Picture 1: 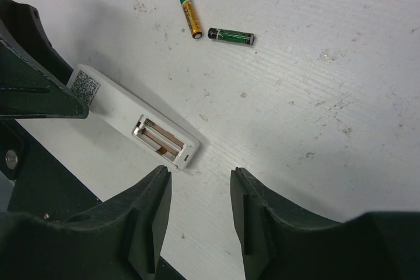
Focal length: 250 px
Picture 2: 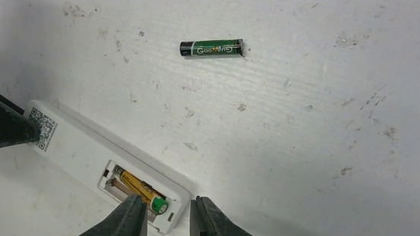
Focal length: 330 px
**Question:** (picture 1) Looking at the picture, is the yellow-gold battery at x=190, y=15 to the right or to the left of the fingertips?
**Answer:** Left

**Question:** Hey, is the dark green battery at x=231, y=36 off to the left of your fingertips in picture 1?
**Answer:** No

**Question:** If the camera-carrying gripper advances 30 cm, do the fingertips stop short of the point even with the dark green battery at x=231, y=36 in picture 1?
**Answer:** No

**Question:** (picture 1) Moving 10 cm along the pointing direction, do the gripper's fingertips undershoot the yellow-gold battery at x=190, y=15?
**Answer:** Yes

